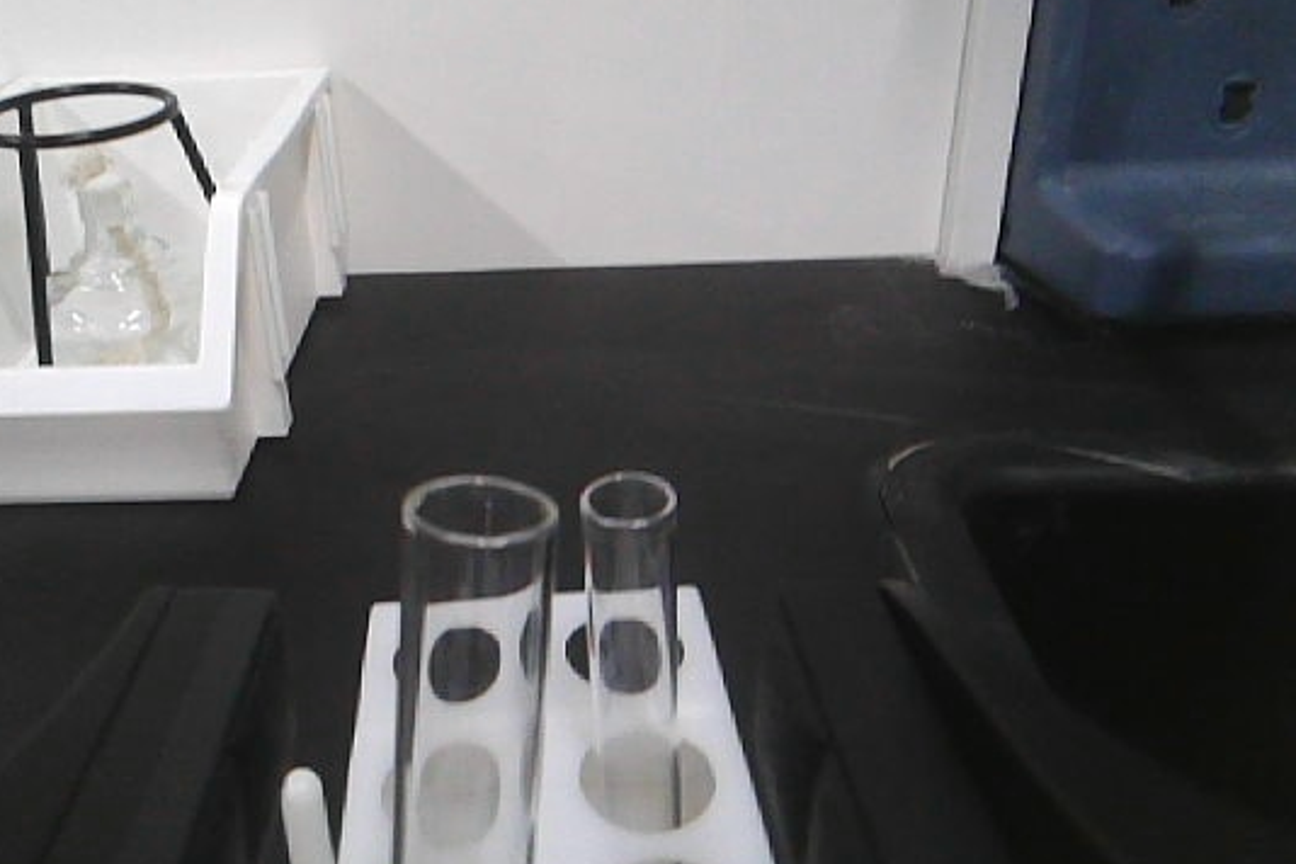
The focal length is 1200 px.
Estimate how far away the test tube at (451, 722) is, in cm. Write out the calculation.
Actual size ≈ 1.6 cm
Edges: (399, 721), (540, 726)
Size in the image = √((540 - 399)² + (726 - 721)²) = 141 px
Distance = focal length × actual size / size in the image = 1200 × 1.6 / 141 = 13.6 cm
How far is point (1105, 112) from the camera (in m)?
0.569
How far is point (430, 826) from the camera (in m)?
0.128
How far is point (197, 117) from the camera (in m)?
0.599
